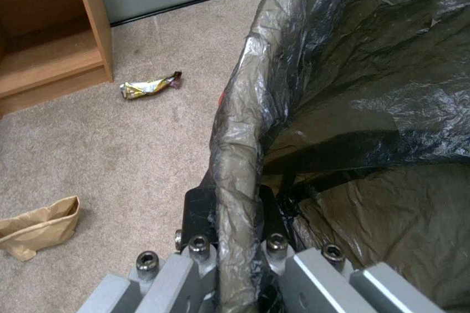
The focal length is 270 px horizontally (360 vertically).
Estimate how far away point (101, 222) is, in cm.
69.1
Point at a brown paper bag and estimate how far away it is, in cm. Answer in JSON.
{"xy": [34, 227], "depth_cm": 62.7}
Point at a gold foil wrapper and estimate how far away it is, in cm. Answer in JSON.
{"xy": [149, 85], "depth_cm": 92.3}
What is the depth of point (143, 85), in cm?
92.4
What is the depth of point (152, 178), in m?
0.74
